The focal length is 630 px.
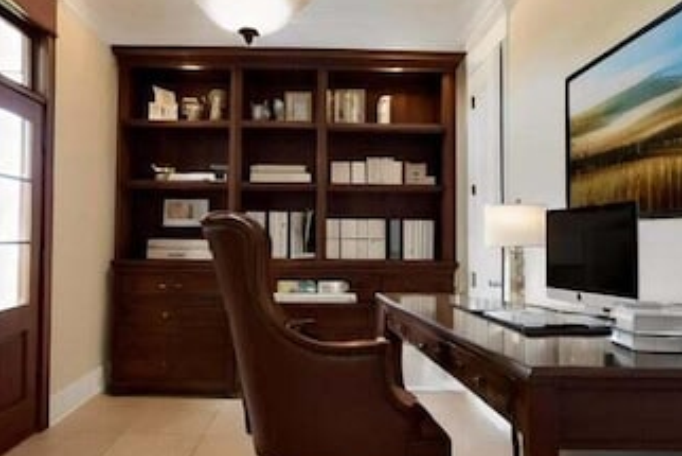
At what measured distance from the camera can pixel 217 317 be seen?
429cm

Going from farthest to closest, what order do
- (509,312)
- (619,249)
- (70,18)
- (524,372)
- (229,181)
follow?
(229,181)
(70,18)
(509,312)
(619,249)
(524,372)

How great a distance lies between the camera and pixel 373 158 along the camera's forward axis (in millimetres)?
4765

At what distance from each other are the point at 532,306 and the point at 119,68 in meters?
3.29

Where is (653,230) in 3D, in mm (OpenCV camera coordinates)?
(986, 6, 2080)

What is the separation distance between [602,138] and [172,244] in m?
3.05

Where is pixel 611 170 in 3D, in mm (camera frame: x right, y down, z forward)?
(949, -204, 2306)

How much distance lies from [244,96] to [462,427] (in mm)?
2747

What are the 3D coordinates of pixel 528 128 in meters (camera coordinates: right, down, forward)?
(0.91, -0.49, 3.15)

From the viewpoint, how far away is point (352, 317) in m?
4.34

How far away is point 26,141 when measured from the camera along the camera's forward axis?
3264 mm

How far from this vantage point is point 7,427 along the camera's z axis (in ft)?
10.1

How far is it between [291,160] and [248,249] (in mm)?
2982

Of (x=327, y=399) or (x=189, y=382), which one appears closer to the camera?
(x=327, y=399)

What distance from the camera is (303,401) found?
1878mm

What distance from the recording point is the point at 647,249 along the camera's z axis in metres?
2.12

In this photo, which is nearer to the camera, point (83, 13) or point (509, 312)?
point (509, 312)

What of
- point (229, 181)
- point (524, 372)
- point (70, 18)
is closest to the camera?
point (524, 372)

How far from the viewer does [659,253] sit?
2.05 metres

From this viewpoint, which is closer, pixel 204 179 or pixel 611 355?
pixel 611 355

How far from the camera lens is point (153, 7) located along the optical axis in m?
4.08

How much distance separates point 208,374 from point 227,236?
8.84ft

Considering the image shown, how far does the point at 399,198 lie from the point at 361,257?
0.60 meters
